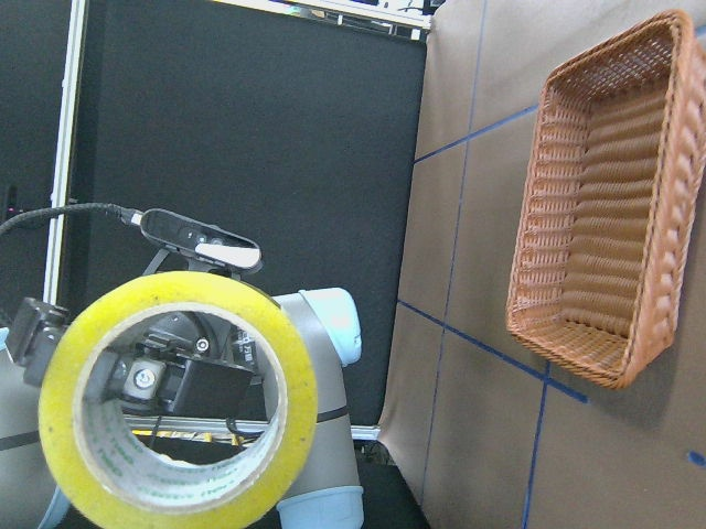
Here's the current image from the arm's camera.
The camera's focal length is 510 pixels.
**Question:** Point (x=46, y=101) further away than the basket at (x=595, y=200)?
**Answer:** yes

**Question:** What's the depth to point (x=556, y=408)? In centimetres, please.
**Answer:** 67

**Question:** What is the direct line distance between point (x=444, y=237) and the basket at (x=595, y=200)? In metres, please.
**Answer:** 0.54

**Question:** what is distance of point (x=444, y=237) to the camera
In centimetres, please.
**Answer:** 115

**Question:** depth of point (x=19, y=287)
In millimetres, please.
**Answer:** 1269

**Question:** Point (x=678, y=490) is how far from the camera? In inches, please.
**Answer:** 18

